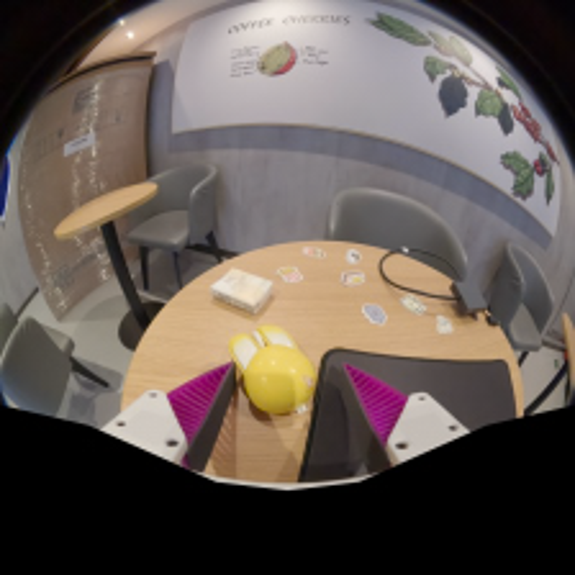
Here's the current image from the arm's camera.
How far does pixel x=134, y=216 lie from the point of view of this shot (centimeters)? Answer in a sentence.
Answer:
In this image, the depth of pixel x=134, y=216 is roughly 126 centimeters.
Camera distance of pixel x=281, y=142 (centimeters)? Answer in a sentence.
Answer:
The z-distance from the camera to pixel x=281, y=142 is 110 centimeters.
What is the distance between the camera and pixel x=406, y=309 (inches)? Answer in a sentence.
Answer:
The range from the camera to pixel x=406, y=309 is 11 inches.
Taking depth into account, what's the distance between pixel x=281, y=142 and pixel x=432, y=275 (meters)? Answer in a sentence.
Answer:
The distance separating pixel x=281, y=142 and pixel x=432, y=275 is roughly 1.14 meters.
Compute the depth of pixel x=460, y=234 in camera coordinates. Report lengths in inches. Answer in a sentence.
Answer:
The camera is separated from pixel x=460, y=234 by 41 inches.
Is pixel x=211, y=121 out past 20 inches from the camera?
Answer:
Yes.
